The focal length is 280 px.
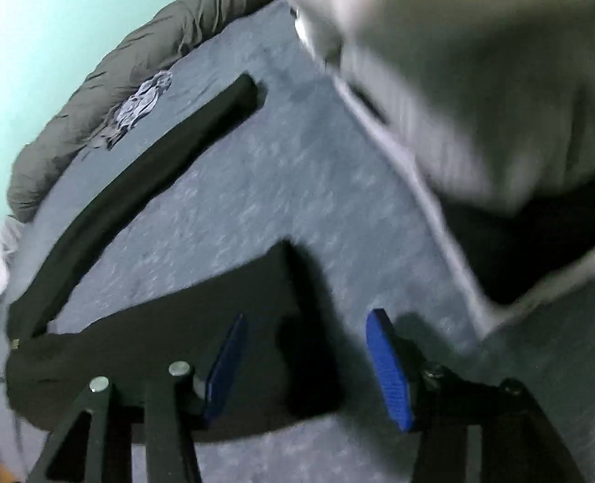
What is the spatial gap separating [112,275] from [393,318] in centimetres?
35.1

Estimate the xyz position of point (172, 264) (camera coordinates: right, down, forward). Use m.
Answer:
(-0.125, 0.023, 0.264)

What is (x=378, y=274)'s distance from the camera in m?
0.155

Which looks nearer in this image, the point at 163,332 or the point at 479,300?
the point at 479,300

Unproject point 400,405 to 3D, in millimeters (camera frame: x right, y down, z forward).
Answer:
(30, 48, 69)

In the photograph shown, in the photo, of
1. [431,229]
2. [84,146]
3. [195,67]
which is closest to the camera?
[431,229]

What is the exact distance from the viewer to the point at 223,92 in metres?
0.340

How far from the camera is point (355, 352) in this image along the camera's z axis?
14.1cm

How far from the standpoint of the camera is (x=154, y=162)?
0.352 m

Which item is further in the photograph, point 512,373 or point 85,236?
point 85,236

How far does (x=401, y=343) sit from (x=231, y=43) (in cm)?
69.0

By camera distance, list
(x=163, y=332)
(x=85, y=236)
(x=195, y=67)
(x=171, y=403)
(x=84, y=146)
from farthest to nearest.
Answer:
(x=84, y=146) > (x=195, y=67) > (x=85, y=236) > (x=163, y=332) > (x=171, y=403)

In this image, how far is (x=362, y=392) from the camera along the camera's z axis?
12.8cm

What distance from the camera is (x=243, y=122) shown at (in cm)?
31.6

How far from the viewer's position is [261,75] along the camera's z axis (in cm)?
36.6

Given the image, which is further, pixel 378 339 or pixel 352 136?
pixel 352 136

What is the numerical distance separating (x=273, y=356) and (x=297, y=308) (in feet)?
0.102

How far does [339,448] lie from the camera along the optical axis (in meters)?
0.117

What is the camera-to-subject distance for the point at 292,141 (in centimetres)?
25.1

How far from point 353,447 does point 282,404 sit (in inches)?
1.75

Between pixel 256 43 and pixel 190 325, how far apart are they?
20.52 inches

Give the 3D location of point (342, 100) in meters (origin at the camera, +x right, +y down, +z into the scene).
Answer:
(0.043, -0.136, 0.246)

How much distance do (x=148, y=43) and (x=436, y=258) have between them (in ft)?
3.220
